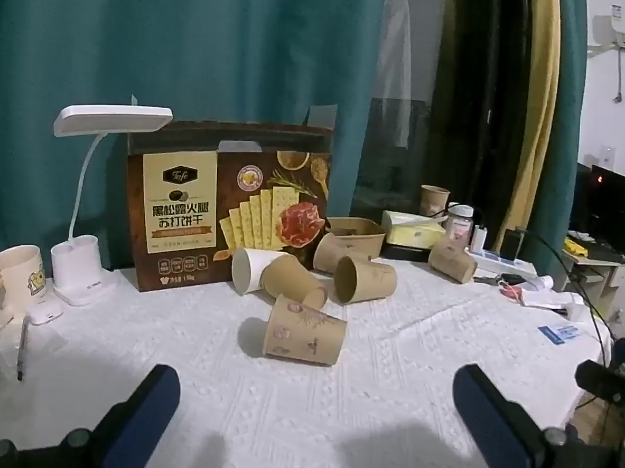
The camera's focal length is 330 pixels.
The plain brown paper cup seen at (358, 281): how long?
Roughly 98 mm
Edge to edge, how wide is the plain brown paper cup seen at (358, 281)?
Roughly 61 mm
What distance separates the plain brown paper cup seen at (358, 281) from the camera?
Roughly 469 mm
